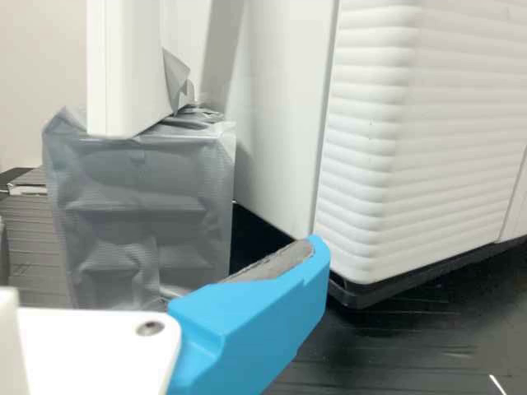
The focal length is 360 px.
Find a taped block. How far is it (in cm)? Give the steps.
Position in the image: (149, 214)
Endpoints: (52, 211), (230, 209)
Apparent size = √((230 − 52)² + (211 − 209)²) = 178 px
True size ≈ 9.1 cm
Depth = focal length × true size / apparent size = 360 × 9.1 / 178 = 18.4 cm
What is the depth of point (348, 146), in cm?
17.4
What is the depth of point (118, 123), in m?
0.159
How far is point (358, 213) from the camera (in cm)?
17.6
